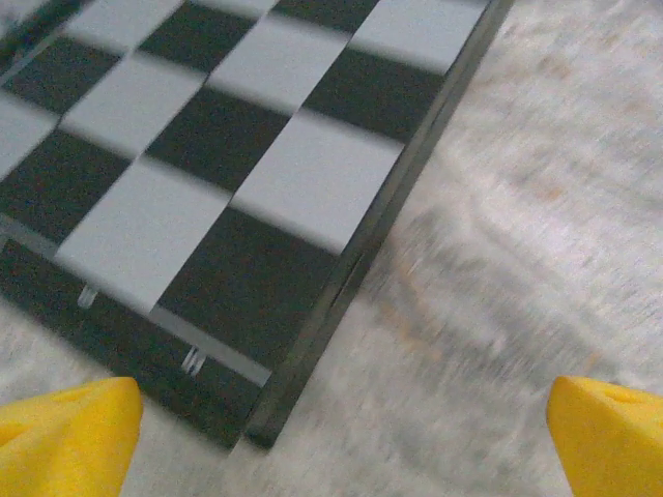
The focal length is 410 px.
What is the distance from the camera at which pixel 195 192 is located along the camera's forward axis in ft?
0.428

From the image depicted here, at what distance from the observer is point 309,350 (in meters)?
0.121

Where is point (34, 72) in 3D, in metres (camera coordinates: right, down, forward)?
(-0.123, -0.072, 0.163)

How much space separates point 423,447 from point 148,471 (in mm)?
90

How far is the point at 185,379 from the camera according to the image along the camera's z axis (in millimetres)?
105

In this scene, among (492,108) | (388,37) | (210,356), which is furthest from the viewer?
(492,108)

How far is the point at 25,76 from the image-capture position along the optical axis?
0.535 feet

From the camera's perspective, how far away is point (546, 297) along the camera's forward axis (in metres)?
0.146

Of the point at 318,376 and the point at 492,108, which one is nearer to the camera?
the point at 318,376

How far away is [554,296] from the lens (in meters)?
0.146

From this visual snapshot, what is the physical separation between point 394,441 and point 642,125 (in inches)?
6.69

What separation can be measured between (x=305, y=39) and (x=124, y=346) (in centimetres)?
12.7

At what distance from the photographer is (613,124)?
0.177m

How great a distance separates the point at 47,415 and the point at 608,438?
0.101m

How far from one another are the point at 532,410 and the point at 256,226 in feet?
0.348

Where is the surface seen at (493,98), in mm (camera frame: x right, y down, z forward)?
(74, -71, 190)

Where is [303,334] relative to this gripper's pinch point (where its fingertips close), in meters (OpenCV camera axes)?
(-0.010, -0.012, 0.017)

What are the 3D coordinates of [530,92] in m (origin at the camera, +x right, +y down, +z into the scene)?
(0.091, -0.074, 0.189)

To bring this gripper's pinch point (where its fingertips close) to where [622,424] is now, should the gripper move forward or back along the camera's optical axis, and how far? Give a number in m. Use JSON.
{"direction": "back", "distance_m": 0.023}

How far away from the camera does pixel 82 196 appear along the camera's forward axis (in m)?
0.134

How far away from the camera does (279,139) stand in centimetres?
13.7

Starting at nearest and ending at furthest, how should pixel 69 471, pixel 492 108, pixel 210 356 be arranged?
pixel 69 471
pixel 210 356
pixel 492 108

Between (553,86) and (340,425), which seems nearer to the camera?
(340,425)

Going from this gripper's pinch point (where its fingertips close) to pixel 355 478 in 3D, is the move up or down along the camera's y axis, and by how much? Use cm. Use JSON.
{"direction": "down", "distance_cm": 3.7}

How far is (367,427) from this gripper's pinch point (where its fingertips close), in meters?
0.047

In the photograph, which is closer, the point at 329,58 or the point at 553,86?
the point at 329,58

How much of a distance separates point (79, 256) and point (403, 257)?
111 millimetres
